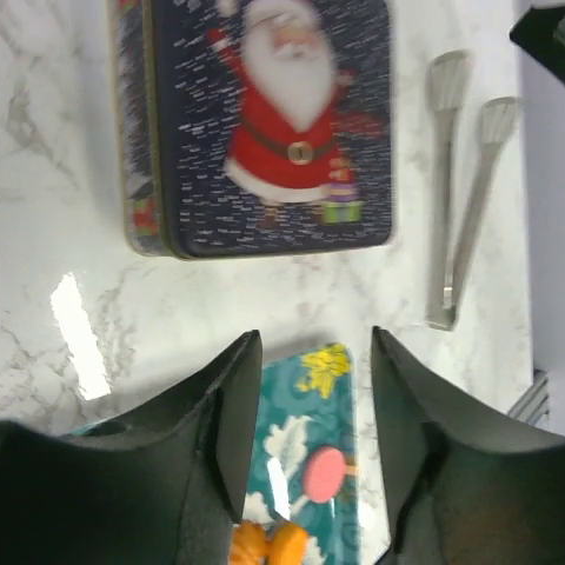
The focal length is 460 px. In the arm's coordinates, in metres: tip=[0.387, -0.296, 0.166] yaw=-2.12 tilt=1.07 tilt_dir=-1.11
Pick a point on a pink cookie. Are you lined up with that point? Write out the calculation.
Pink cookie: pixel (324, 477)
Where the gripper would land if lowered vertically: (125, 310)
Offset right in the picture ≈ 0.156 m
Offset up in the picture ≈ -0.148 m
Picture right, in the arm's axes = (cos(yaw), sin(yaw)) = (cos(-2.12), sin(-2.12)) = (-0.522, -0.853)
Picture up, in the arm's axes = (-sin(yaw), cos(yaw)) = (0.853, -0.522)
Move = offset right · picture right + offset up · picture up = 0.156 · (-0.522, -0.853) + (-0.148) · (0.853, -0.522) = (-0.208, -0.056) m
Goal = tip + move = (0.387, -0.296) + (-0.208, -0.056) = (0.179, -0.352) m
Distance to move = √((-0.208)² + (-0.056)²) = 0.215 m
Lined up (within 0.02 m)? 0.215 ≥ 0.02, so no
